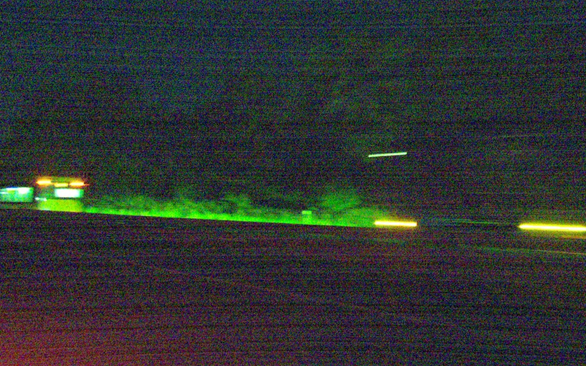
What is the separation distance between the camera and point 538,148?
41.4 ft

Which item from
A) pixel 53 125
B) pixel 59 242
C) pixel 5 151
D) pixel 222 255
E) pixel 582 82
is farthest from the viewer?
pixel 5 151

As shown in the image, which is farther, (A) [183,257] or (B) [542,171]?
(B) [542,171]

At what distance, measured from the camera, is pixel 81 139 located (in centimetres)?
6652

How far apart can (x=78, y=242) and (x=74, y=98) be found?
5898 centimetres

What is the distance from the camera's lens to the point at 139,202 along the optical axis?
183 ft

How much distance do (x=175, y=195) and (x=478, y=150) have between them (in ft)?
138

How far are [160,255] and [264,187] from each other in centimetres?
3654

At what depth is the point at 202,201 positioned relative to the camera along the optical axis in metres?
52.6

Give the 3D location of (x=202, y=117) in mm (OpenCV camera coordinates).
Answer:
(-13567, -9666, 71180)

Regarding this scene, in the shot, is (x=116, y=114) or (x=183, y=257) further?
(x=116, y=114)

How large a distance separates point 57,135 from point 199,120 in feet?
61.4

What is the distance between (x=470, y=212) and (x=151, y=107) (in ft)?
210

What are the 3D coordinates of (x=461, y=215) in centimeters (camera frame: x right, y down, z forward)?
(532, 100, 1428)

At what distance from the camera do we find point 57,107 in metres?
66.0

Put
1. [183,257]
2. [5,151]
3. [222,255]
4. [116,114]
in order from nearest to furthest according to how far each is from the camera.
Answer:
[222,255] → [183,257] → [116,114] → [5,151]

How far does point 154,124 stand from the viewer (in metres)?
68.6

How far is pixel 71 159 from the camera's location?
6675 cm

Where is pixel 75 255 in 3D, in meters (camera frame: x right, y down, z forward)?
(-5.42, 1.77, 11.93)

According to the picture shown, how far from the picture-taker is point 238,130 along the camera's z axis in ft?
186

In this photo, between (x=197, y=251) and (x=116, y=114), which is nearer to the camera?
(x=197, y=251)

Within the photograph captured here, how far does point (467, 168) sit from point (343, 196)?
68.1 ft

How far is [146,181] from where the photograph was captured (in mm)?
58885
